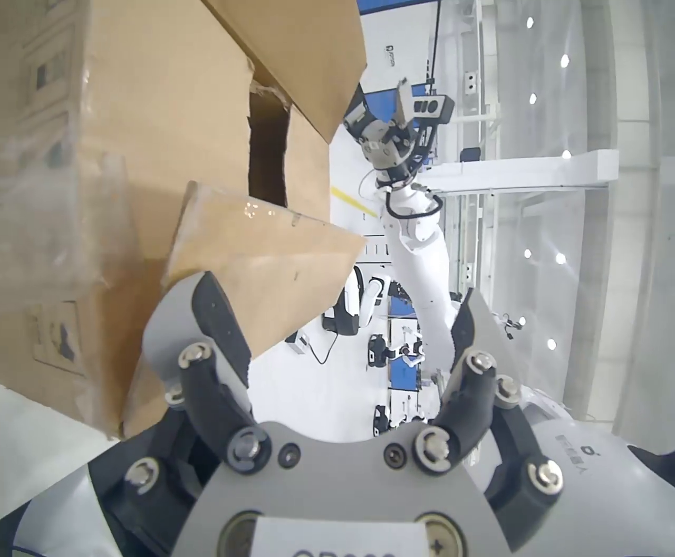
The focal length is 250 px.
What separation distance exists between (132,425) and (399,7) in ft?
11.28

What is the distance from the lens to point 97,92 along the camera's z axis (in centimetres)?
9.4

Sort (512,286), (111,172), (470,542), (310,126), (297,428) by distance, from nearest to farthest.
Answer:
1. (470,542)
2. (111,172)
3. (310,126)
4. (297,428)
5. (512,286)

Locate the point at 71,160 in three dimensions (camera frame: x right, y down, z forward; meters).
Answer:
(-0.106, -0.046, 0.090)

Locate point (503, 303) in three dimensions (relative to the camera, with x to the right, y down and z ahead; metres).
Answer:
(4.332, 0.675, 6.815)

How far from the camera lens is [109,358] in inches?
4.21

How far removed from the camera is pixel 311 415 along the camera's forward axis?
2.33 metres

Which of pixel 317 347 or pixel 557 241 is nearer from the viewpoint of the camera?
pixel 317 347

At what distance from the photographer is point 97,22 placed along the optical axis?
8.7 centimetres

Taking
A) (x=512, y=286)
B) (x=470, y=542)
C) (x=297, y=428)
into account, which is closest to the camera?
(x=470, y=542)

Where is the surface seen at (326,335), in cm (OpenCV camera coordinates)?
(-19.3, 60.3, 265.6)

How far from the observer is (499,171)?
5.52 meters

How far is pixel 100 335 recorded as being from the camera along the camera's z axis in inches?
4.09

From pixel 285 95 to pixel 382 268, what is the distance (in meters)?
3.11

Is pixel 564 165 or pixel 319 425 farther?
pixel 564 165

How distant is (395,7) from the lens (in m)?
2.21

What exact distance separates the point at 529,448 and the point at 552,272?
25.454 feet

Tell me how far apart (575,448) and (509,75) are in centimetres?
756.6

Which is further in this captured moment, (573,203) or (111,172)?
(573,203)

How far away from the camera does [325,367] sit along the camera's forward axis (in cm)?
261.6

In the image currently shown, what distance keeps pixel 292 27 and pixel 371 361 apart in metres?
5.22

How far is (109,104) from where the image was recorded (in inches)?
3.87

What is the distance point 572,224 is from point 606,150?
172.6cm
